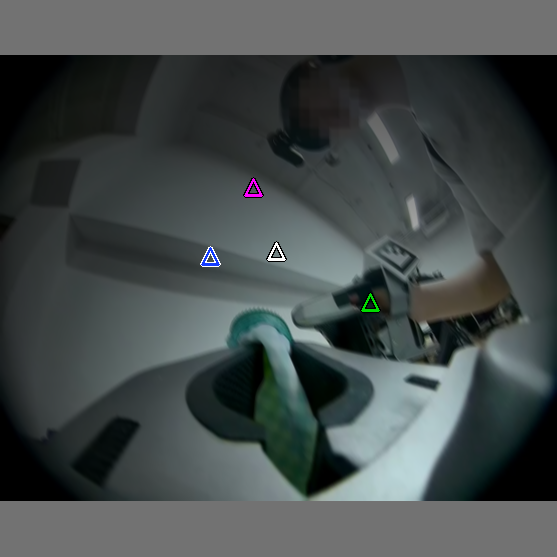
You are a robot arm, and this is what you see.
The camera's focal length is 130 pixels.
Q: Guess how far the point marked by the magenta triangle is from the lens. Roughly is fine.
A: approx. 43 inches
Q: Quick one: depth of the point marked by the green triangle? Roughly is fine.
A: approx. 6 inches
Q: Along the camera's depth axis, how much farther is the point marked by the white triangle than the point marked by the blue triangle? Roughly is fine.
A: approx. 7 inches
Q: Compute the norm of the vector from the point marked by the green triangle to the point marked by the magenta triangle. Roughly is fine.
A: approx. 52 inches
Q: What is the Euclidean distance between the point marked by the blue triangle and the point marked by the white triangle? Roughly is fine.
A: approx. 14 inches
